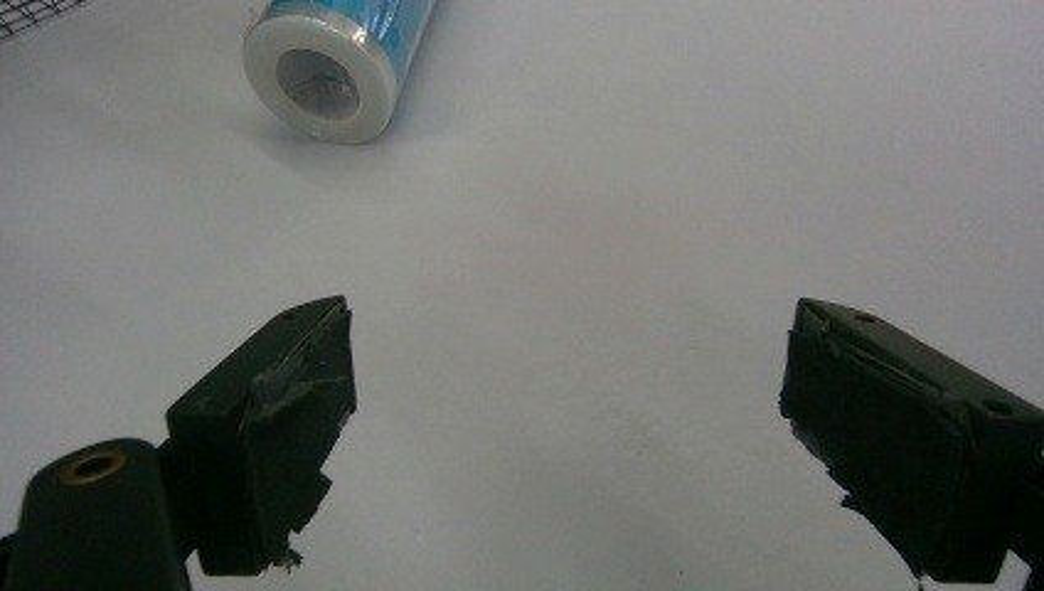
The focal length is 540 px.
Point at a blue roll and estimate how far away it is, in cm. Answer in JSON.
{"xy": [328, 48], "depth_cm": 20.2}
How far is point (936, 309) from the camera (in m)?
0.189
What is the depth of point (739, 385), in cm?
17.6
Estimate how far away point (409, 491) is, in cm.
16.1
